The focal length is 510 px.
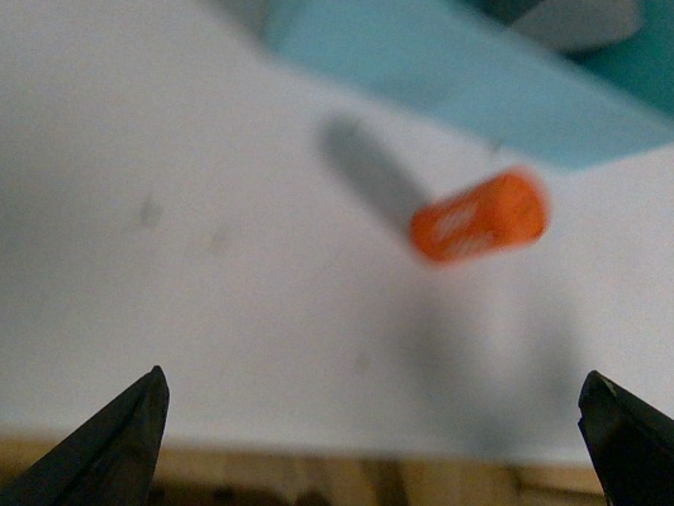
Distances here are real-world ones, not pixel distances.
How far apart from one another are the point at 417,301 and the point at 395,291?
0.019 m

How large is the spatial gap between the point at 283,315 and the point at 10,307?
141 millimetres

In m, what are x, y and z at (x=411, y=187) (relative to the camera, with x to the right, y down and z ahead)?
(0.053, -0.047, 0.369)

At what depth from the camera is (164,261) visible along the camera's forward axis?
0.272 meters

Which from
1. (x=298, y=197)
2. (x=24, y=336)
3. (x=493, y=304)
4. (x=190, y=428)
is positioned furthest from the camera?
(x=493, y=304)

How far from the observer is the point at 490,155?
0.415m

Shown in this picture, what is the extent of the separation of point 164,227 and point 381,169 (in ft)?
0.518

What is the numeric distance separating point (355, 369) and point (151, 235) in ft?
0.483

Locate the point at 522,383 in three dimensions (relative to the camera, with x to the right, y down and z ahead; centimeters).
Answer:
(14.2, 10.0, 38.7)

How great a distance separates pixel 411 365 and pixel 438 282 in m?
0.065

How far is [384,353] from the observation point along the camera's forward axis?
1.086 ft

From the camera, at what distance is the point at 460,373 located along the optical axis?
0.359 metres

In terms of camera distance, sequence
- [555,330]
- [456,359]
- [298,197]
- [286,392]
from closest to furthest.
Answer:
[286,392] < [298,197] < [456,359] < [555,330]

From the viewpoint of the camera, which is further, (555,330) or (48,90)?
(555,330)

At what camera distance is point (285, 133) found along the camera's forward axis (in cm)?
32.7

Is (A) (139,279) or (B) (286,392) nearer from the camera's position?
(A) (139,279)

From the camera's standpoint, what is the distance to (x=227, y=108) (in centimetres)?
31.0

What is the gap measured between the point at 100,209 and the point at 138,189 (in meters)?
0.023

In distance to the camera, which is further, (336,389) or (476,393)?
(476,393)

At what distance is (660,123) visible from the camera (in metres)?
0.345

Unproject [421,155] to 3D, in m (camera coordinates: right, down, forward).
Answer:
(0.062, -0.072, 0.379)

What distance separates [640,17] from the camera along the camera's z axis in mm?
432

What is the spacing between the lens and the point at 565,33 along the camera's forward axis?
1.332 feet
